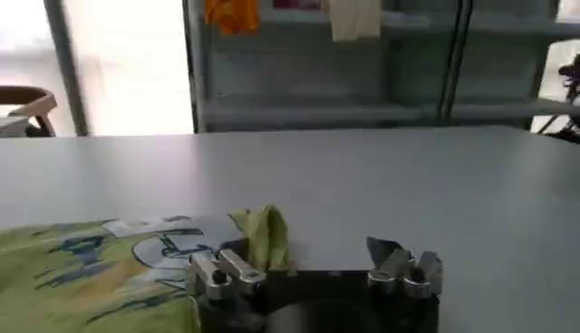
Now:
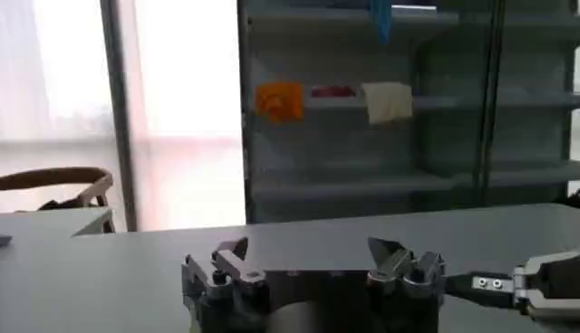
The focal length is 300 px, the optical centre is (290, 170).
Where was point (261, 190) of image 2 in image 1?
[213, 112]
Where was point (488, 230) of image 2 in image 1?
[426, 144]
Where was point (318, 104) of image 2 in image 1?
[277, 16]
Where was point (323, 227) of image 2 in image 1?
[253, 137]
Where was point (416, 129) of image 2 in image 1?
[387, 57]
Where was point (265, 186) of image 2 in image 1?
[219, 109]
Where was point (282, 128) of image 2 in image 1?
[242, 48]
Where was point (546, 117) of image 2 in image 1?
[523, 50]
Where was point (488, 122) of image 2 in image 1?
[457, 46]
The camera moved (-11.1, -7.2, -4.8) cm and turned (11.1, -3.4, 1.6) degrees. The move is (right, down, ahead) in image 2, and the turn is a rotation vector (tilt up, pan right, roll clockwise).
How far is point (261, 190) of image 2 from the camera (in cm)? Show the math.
Same point in image 1: (213, 112)
Lens distortion: small
Without the rotation = (213, 112) rotated by (-11.1, 3.4, -1.6) degrees = (232, 173)
Disparity in x = 232 − 261 = -29 px
Pixels from centre = 232 − 290 = -58 px
Depth = (focal length × move right − pixels from centre × move ahead) ÷ disparity = (300 × (-11.1) − (-58) × (-4.8)) ÷ (-29) = (-3330 − 278.4) ÷ (-29) = -3608.4 ÷ (-29) = 124.4 cm
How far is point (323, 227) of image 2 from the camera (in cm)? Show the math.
Same point in image 1: (253, 137)
Lens distortion: small
Without the rotation = (253, 137) rotated by (-11.1, 3.4, -1.6) degrees = (271, 196)
Disparity in x = 271 − 323 = -52 px
Pixels from centre = 271 − 290 = -19 px
Depth = (focal length × move right − pixels from centre × move ahead) ÷ disparity = (300 × (-11.1) − (-19) × (-4.8)) ÷ (-52) = (-3330 − 91.2) ÷ (-52) = -3421.2 ÷ (-52) = 65.8 cm
